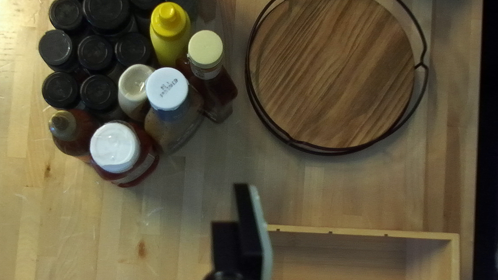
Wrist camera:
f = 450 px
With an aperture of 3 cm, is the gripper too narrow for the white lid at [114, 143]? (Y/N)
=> Y
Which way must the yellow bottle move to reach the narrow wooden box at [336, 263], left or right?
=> right
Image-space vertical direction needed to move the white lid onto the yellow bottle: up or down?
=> up
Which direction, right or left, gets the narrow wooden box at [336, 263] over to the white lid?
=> left
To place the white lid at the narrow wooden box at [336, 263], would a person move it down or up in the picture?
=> down
